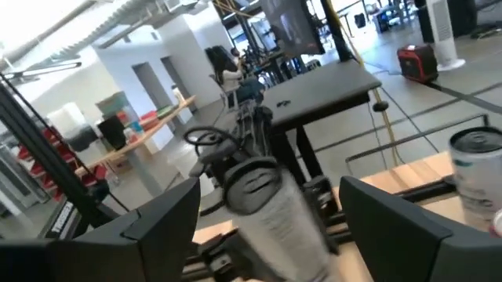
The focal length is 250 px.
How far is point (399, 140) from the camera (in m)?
2.15
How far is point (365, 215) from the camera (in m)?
0.09
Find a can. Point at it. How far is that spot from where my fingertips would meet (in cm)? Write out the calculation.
Where the fingertips would meet: at (273, 185), depth: about 10.9 cm
Can: at (476, 142), depth: about 29.0 cm
Ahead = object depth - fingertip depth = 29.0 - 10.9 = 18.1 cm
Right of the fingertips: about 25.3 cm
Down from the fingertips: about -1.8 cm
Straight-line distance = sqrt(ahead^2 + right^2 + down^2) = sqrt(18.1^2 + 25.3^2 + (-1.8)^2) = 31.2 cm
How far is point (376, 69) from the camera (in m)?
3.80
